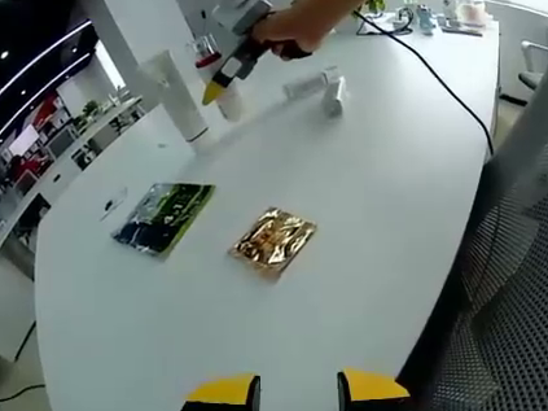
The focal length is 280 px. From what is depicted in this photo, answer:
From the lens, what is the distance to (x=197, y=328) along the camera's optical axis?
0.204 meters

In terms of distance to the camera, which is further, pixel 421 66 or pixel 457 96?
pixel 421 66

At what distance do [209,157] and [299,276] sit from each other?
281mm

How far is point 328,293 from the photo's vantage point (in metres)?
0.187

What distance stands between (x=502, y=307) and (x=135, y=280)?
348mm

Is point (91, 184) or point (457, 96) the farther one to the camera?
point (91, 184)

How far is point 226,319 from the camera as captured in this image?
0.201 metres

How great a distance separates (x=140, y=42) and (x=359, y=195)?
112.12 inches

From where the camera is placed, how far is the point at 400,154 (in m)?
0.270

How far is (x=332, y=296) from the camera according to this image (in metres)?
0.184

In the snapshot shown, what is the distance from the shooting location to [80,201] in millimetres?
607

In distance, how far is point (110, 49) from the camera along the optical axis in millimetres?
2240

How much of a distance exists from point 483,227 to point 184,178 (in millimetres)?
388

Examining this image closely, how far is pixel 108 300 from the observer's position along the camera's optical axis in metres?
0.274

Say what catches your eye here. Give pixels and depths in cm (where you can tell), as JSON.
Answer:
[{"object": "white tube", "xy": [176, 96], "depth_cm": 37.8}, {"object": "white table", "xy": [385, 219], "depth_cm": 21.6}, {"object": "black cable", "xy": [446, 87]}, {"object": "gold sachet", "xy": [274, 240], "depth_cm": 24.3}, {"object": "green sachet", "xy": [166, 214], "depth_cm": 34.4}]

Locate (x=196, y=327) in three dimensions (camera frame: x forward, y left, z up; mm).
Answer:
(205, 66, -98)

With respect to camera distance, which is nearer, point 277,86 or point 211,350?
point 211,350

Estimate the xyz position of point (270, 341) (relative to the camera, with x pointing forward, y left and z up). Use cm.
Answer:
(17.5, 0.4, -9.4)
